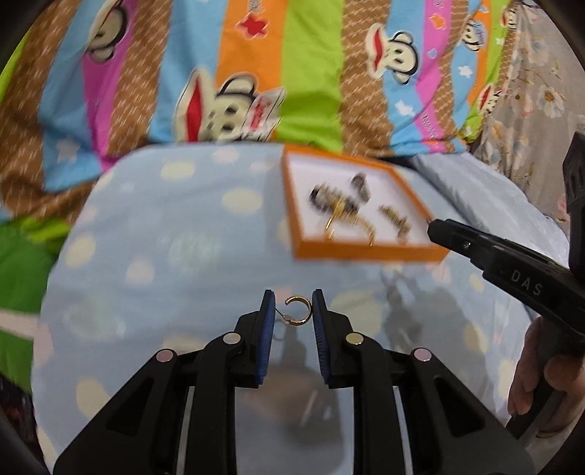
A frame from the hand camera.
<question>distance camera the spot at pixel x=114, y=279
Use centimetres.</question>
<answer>It's 15.3 centimetres away.</answer>
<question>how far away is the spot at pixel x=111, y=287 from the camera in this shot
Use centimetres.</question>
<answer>It's 14.7 centimetres away.</answer>
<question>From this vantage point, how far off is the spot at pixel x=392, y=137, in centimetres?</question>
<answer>It's roughly 47.1 centimetres from the lens.</answer>
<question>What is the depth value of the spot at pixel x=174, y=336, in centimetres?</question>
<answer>Roughly 13.9 centimetres from the viewpoint.</answer>
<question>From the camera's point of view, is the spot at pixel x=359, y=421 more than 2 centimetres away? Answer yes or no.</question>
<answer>Yes</answer>
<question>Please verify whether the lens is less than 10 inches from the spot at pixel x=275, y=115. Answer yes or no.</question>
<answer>No</answer>
